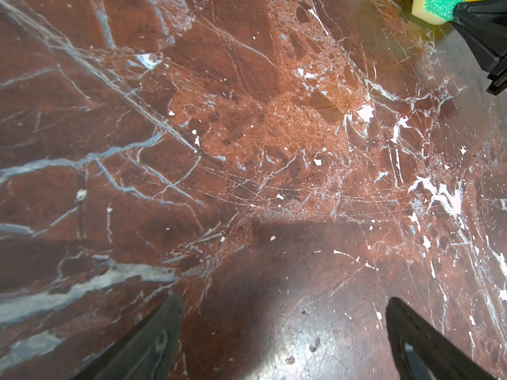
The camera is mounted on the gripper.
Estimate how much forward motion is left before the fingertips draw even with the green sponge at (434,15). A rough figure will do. The green sponge at (434,15) is 27 centimeters ahead.
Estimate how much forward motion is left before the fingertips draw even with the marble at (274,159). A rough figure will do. The marble at (274,159) is 8 centimeters ahead.
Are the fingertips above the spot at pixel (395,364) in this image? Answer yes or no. Yes.
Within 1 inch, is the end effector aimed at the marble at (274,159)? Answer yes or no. No
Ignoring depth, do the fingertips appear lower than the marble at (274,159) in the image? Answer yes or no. Yes.
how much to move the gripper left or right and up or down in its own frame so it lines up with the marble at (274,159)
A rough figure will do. The gripper should go 1 centimeter left and 4 centimeters up.
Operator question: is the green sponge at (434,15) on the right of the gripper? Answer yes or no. Yes
